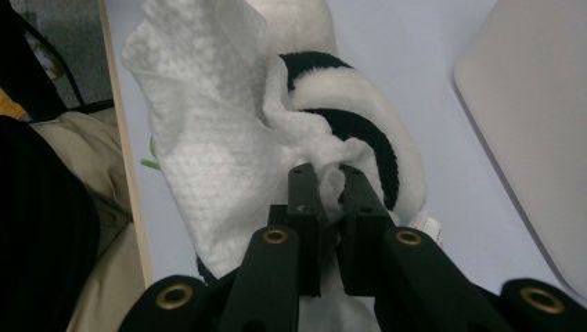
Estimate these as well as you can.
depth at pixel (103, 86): 108.0 cm
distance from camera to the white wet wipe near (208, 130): 10.1 cm
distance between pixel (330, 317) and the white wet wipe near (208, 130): 6.8 cm
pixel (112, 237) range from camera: 36.6 cm
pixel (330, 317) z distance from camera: 8.2 cm
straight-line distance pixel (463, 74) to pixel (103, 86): 118.0 cm
